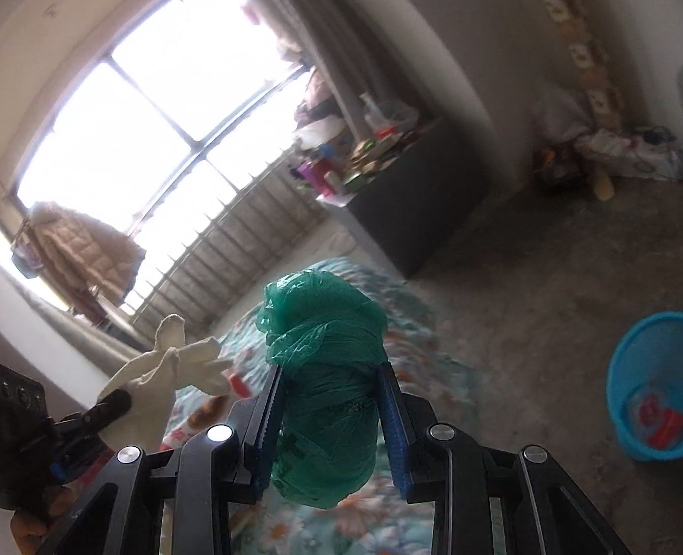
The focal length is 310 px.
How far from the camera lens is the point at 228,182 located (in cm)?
217.2

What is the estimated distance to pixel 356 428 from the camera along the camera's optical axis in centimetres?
10.5

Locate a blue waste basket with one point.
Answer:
[668,339]

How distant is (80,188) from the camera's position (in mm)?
1752

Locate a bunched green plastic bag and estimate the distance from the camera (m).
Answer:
(326, 390), 0.106 m

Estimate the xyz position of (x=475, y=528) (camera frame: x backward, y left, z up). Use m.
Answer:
(-0.043, -0.028, -0.050)

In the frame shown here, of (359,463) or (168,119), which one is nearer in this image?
(359,463)

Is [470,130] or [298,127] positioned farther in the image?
[298,127]

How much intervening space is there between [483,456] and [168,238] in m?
2.541

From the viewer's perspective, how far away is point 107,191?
190.1 cm

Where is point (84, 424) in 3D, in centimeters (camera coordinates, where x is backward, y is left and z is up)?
(-14.6, 18.1, -10.0)

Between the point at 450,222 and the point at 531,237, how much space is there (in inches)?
14.15

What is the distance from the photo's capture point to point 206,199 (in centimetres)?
217.0

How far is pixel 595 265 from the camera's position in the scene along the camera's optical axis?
0.686 meters

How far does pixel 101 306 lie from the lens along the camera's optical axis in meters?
1.633

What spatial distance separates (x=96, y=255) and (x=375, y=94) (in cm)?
194.2

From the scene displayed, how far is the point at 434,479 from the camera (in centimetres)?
6.2

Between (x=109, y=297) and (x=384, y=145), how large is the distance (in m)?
1.835

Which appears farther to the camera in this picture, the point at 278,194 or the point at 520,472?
the point at 278,194
